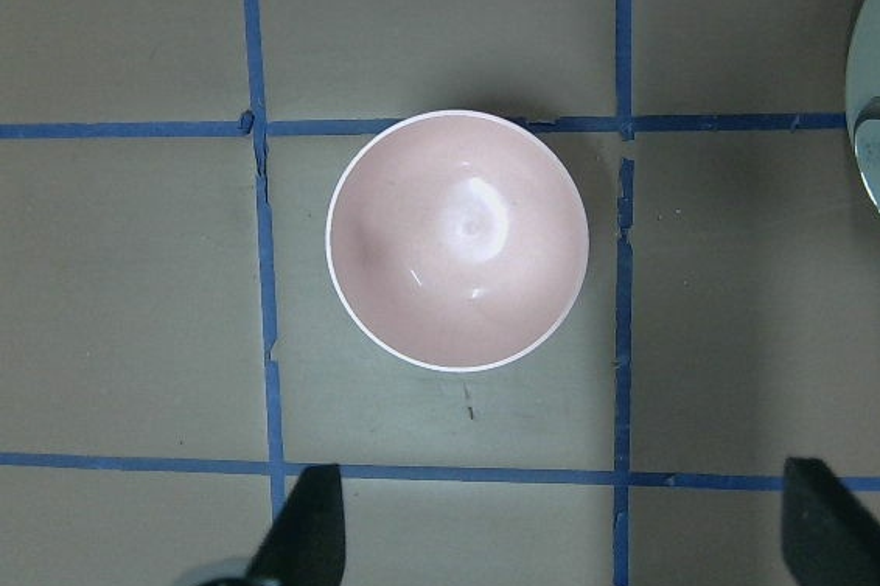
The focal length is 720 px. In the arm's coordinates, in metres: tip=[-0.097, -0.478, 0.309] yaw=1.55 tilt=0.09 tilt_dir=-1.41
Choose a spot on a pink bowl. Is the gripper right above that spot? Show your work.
Pink bowl: pixel (457, 227)
Spot straight below the gripper: (561, 265)
Offset right in the picture ≈ -0.067 m
Offset up in the picture ≈ 0.017 m
Picture right, in the arm's axes = (cos(yaw), sin(yaw)) = (cos(1.55), sin(1.55)) = (0.021, 1.000)
Picture up, in the arm's axes = (-sin(yaw), cos(yaw)) = (-1.000, 0.021)
Move = offset right × picture right + offset up × picture up = -0.067 × (0.021, 1.000) + 0.017 × (-1.000, 0.021) = (-0.018, -0.067) m
Goal = tip + move = (-0.097, -0.478) + (-0.018, -0.067) = (-0.115, -0.545) m
Distance to move = √((-0.018)² + (-0.067)²) = 0.069 m
Lined up (within 0.02 m)? 0.069 ≥ 0.02, so no
